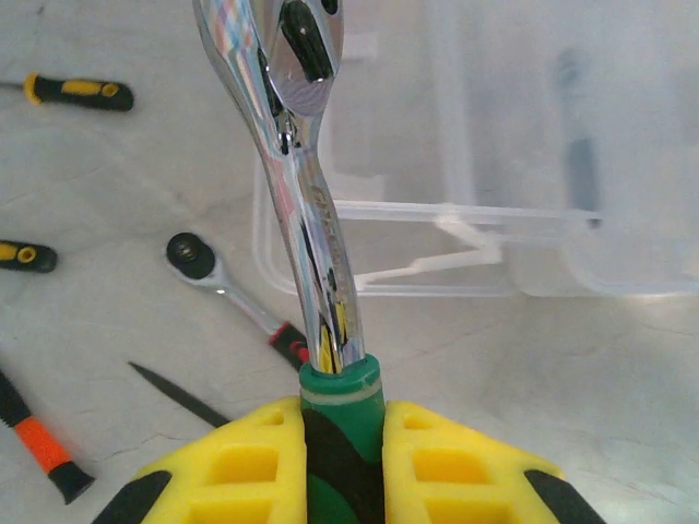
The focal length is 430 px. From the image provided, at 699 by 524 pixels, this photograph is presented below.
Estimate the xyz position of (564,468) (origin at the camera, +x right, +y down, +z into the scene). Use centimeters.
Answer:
(14.5, 13.5, 27.9)

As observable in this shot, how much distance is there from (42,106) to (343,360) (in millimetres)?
292

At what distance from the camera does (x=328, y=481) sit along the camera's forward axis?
2.90 inches

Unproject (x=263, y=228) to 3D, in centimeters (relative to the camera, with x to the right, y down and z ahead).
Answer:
(-5.1, -2.2, 27.6)

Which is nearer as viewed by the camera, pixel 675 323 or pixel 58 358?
pixel 58 358

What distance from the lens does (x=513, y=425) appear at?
27.9cm

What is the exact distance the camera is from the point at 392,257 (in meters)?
0.289

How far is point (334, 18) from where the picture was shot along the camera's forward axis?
73 mm

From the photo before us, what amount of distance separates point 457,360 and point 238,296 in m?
0.147

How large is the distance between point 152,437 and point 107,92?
0.677ft

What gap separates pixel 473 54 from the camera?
0.339m

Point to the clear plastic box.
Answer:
(513, 164)

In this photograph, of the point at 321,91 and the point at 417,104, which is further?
the point at 417,104

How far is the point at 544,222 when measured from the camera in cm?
17.1

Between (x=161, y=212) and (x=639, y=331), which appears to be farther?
(x=639, y=331)

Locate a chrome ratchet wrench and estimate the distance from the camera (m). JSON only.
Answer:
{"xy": [311, 218], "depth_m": 0.075}

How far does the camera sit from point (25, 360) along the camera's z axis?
9.21 inches

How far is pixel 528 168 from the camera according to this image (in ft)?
1.061

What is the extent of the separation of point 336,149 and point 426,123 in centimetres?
7.2
